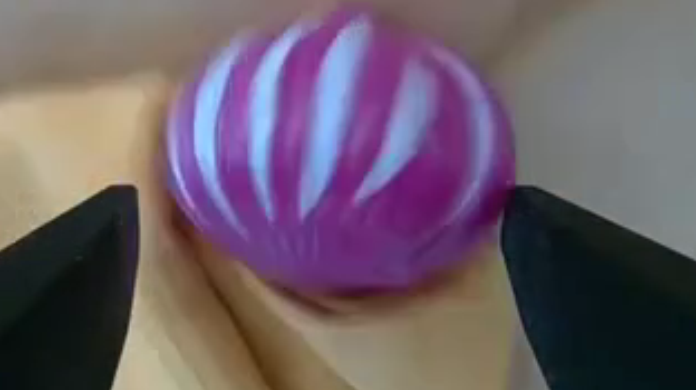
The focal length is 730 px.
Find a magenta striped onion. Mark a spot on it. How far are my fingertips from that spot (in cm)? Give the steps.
Where the fingertips would meet: at (337, 226), depth ≈ 11.0 cm
Magenta striped onion: at (342, 137), depth ≈ 10.6 cm
Forward = object depth - fingertip depth = 10.6 - 11.0 = -0.4 cm
Right of the fingertips ≈ 0.0 cm
Down from the fingertips ≈ -1.4 cm
Straight-line distance = √(forward² + right² + down²) = √((-0.4)² + 0.0² + (-1.4)²) = 1.5 cm
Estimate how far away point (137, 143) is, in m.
0.143
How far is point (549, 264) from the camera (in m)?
0.093
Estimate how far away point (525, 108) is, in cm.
14.7
